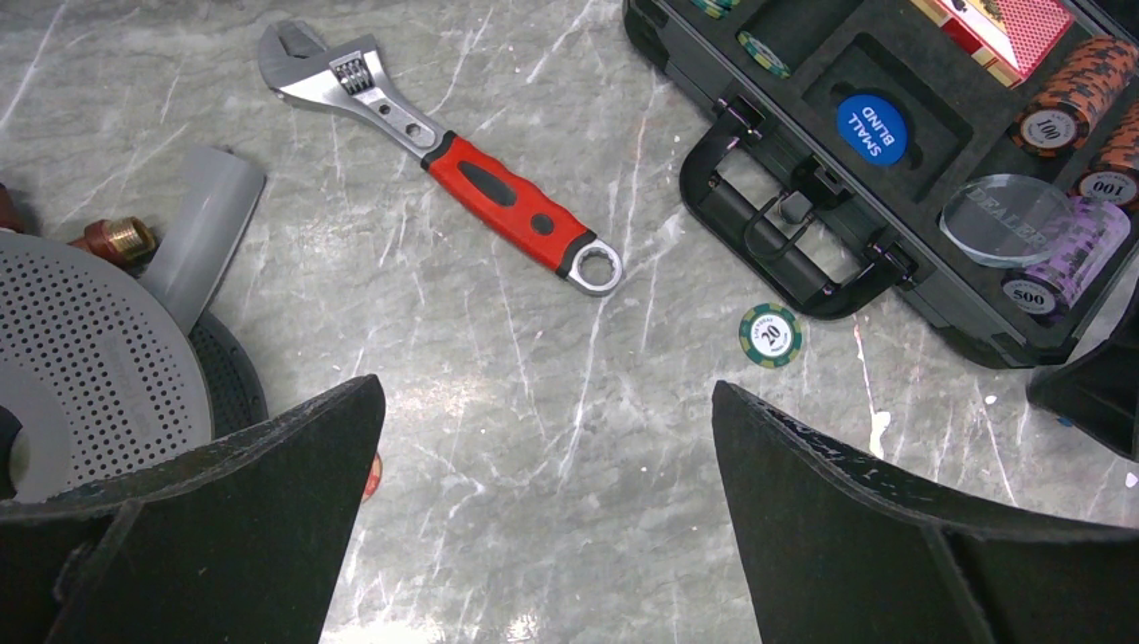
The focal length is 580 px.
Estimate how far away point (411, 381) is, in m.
0.328
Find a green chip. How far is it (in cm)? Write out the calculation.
Position in the image: (772, 334)
Opposite edges: (770, 303), (770, 368)
Size in the image = 368 - 303 = 65 px
Physical size ≈ 4.0 cm
Depth = focal length · physical size / size in the image = 580 · 4.0 / 65 = 35.7 cm
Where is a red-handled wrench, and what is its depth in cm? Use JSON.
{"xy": [496, 203], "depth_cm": 33.7}
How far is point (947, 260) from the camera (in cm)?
32.2
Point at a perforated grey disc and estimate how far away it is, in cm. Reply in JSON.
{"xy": [81, 362], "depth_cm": 24.7}
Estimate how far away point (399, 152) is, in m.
0.350
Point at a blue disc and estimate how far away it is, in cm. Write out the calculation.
Position in the image: (871, 128)
Opposite edges: (845, 97), (903, 155)
Size in the image = √((903 - 845)² + (155 - 97)²) = 82 px
Physical size ≈ 5.0 cm
Depth = focal length · physical size / size in the image = 580 · 5.0 / 82 = 35.4 cm
